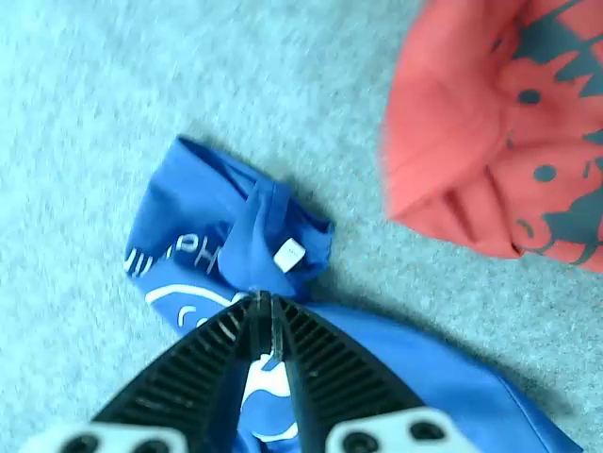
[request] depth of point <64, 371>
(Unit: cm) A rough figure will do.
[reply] It's 40 cm away.
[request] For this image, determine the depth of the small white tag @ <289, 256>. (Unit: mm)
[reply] Roughly 245 mm from the viewpoint.
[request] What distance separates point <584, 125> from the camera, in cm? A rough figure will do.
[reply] Roughly 21 cm from the viewpoint.
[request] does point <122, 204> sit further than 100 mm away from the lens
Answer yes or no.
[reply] Yes
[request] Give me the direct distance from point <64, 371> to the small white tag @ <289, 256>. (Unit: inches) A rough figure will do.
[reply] Looks like 11 in.
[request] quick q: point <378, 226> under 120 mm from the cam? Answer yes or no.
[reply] No
